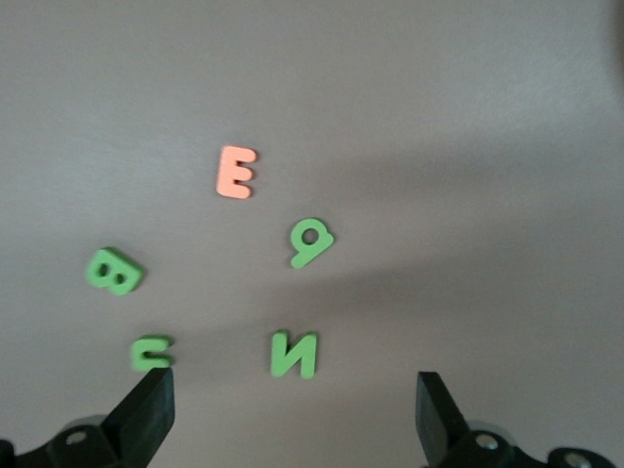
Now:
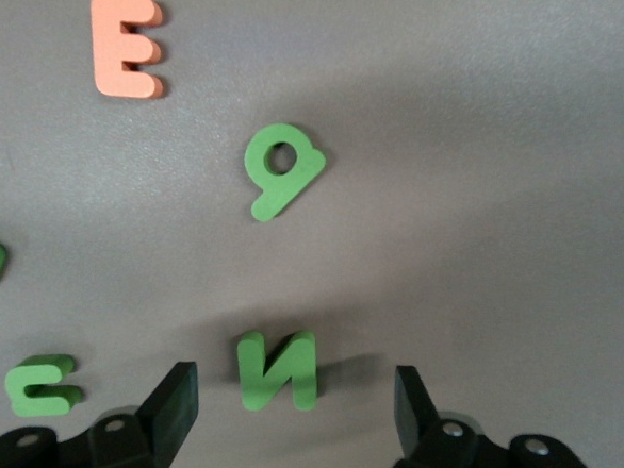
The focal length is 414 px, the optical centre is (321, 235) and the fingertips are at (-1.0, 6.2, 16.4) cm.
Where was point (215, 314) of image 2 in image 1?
[261, 318]
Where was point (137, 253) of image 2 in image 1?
[221, 280]
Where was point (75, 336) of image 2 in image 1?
[175, 325]
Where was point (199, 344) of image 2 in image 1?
[249, 335]
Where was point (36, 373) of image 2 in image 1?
[151, 345]
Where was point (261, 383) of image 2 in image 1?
[282, 360]
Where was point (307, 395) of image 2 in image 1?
[309, 369]
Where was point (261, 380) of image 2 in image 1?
[283, 358]
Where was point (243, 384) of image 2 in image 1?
[272, 360]
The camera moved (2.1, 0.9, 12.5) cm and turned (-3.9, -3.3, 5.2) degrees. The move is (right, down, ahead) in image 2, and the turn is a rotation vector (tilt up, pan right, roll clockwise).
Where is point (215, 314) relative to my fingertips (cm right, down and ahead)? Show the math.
In image 1: (261, 318)
Lens distortion: small
Corrected for the turn = (261, 318) rotated by (3.9, 3.3, -5.2) degrees = (292, 293)
Parallax in x = 292 - 215 = 77 px
Pixels from centre = 292 - 321 = -29 px
Depth = (focal length * move right - pixels from centre * move ahead) / parallax = (414 * 2.1 - (-29) * 12.5) / 77 = (869.4 - (-362.5)) / 77 = 1231.9 / 77 = 16.0 cm
Right of the camera = (x - centre x) * depth / focal length = (215 - 321) * 16.0 / 414 = -4.1 cm
Down from the camera = (y - centre y) * depth / focal length = (314 - 235) * 16.0 / 414 = 3.1 cm
Offset = (right, down, depth) - fingertips = (-4.1, 3.1, 16.0) - (-1.0, 6.2, 16.4) = (-3.1, -3.1, -0.4) cm
If I closed now, would that point be between the fingertips? no
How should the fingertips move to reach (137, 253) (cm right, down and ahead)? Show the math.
In image 1: (221, 280)
Lens distortion: small
Corrected for the turn = (221, 280) rotated by (3.9, 3.3, -5.2) degrees = (250, 259)
Parallax in x = 250 - 137 = 113 px
Pixels from centre = 250 - 321 = -71 px
Depth = (focal length * move right - pixels from centre * move ahead) / parallax = (414 * 2.1 - (-71) * 12.5) / 113 = (869.4 - (-887.5)) / 113 = 1756.9 / 113 = 15.5 cm
Right of the camera = (x - centre x) * depth / focal length = (137 - 321) * 15.5 / 414 = -6.9 cm
Down from the camera = (y - centre y) * depth / focal length = (253 - 235) * 15.5 / 414 = 0.7 cm
Offset = (right, down, depth) - fingertips = (-6.9, 0.7, 15.5) - (-1.0, 6.2, 16.4) = (-5.9, -5.5, -0.9) cm
If I closed now, would that point be between the fingertips? no
